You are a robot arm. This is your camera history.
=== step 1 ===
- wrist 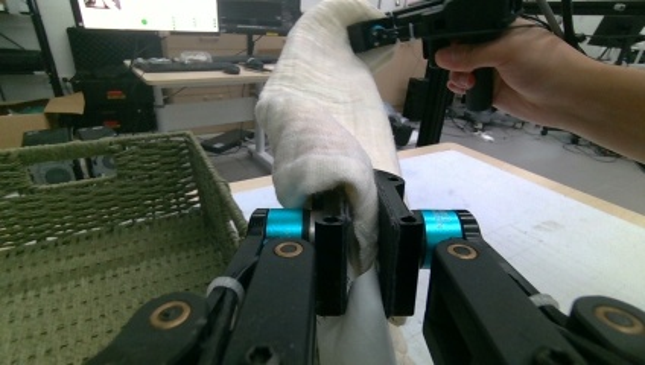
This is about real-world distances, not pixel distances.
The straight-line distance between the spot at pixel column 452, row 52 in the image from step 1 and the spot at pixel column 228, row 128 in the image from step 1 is 244.0 centimetres.
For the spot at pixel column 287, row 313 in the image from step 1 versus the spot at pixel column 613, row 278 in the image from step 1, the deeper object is the spot at pixel column 613, row 278 in the image from step 1.
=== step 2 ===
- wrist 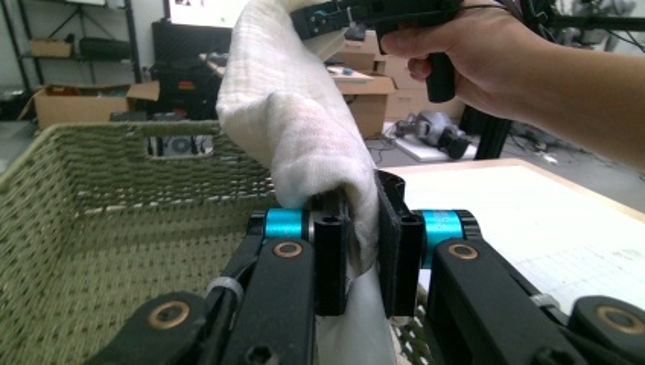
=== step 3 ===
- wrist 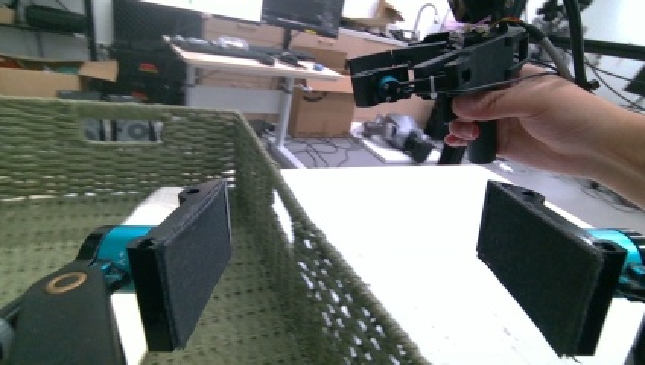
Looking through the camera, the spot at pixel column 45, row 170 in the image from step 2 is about 32.0 centimetres away.
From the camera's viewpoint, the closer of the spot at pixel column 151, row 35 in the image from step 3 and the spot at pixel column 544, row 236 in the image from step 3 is the spot at pixel column 544, row 236 in the image from step 3.
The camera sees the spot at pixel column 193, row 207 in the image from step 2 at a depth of 44.3 centimetres.
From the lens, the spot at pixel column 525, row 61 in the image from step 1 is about 25.8 centimetres away.
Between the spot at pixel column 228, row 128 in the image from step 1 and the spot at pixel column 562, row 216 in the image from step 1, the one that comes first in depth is the spot at pixel column 562, row 216 in the image from step 1.
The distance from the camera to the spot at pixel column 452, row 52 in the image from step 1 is 27.9 centimetres.
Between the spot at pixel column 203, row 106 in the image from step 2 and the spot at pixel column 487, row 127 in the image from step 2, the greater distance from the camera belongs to the spot at pixel column 203, row 106 in the image from step 2.
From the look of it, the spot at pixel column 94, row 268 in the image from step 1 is 34.8 centimetres from the camera.
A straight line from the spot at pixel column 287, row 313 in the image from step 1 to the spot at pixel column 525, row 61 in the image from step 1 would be 28.8 centimetres long.
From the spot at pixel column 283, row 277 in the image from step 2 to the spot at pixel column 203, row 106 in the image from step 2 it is 284.5 centimetres.
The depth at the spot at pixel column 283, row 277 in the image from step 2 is 6.2 centimetres.
